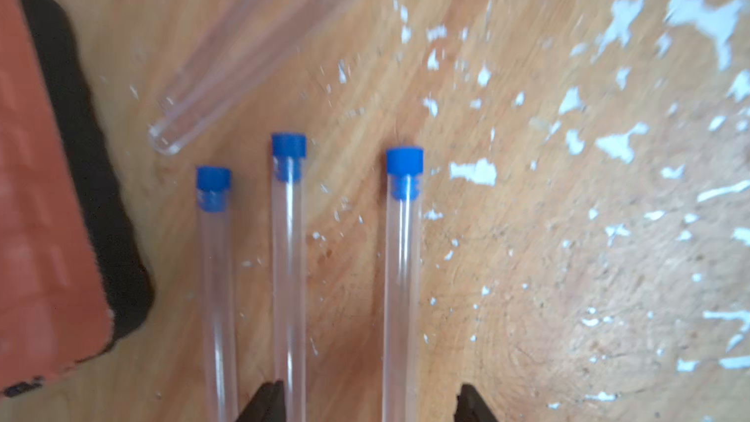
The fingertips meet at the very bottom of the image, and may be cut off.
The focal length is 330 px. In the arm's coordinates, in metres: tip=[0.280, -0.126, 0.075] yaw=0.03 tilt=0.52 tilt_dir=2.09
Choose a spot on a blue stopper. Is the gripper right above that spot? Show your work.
Blue stopper: at (214, 178)
Where the gripper would land: (408, 329)
Offset right in the picture ~ -0.092 m
Offset up in the picture ~ 0.066 m
Picture right, in the arm's axes = (cos(yaw), sin(yaw)) = (cos(0.03), sin(0.03)) = (1.000, 0.030)
Picture up, in the arm's axes = (-sin(yaw), cos(yaw)) = (-0.030, 1.000)
Move = offset right * picture right + offset up * picture up = -0.092 * (1.000, 0.030) + 0.066 * (-0.030, 1.000) = (-0.094, 0.063) m
Target = tip + move = (0.280, -0.126) + (-0.094, 0.063) = (0.186, -0.063) m
Length of the move = sqrt((-0.094)**2 + 0.063**2) = 0.113 m
Lined up (within 0.02 m)? 0.113 >= 0.02, so no
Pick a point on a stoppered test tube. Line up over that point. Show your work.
Stoppered test tube: at (286, 143)
Where the gripper would land: (408, 329)
Offset right in the picture ~ -0.052 m
Offset up in the picture ~ 0.080 m
Picture right, in the arm's axes = (cos(yaw), sin(yaw)) = (cos(0.03), sin(0.03)) = (1.000, 0.030)
Picture up, in the arm's axes = (-sin(yaw), cos(yaw)) = (-0.030, 1.000)
Move = offset right * picture right + offset up * picture up = -0.052 * (1.000, 0.030) + 0.080 * (-0.030, 1.000) = (-0.054, 0.078) m
Target = tip + move = (0.280, -0.126) + (-0.054, 0.078) = (0.226, -0.048) m
Length of the move = sqrt((-0.054)**2 + 0.078**2) = 0.095 m
Already lined up (within 0.02 m)? 0.095 >= 0.02, so no
